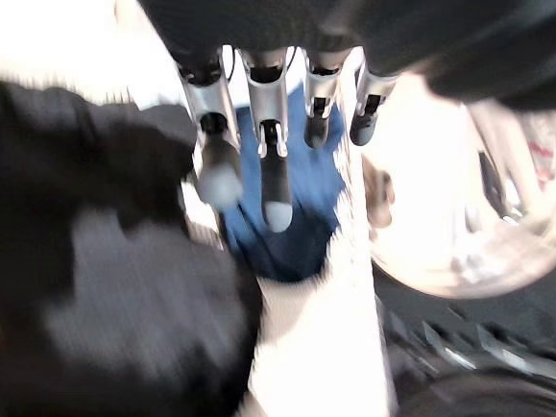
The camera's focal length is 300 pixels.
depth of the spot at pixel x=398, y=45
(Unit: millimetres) 63 millimetres
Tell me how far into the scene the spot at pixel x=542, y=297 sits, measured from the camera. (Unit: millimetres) 337 millimetres
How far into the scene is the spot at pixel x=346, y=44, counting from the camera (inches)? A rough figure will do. 3 inches
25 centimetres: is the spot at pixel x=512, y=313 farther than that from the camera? Yes
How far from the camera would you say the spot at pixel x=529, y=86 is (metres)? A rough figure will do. 0.06 metres
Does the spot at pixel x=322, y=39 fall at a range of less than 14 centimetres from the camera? Yes
